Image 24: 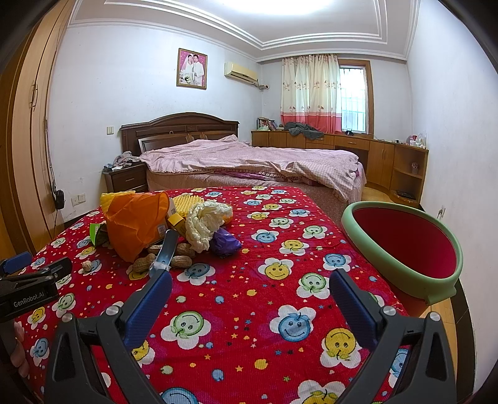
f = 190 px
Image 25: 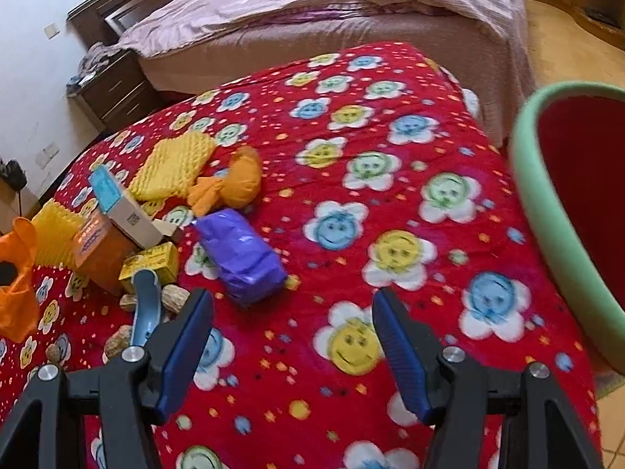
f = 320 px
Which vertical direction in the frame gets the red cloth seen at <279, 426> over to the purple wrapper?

Up.

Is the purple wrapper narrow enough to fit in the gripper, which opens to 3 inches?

Yes.

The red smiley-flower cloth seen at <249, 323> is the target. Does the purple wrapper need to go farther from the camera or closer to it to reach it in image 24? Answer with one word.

Closer.

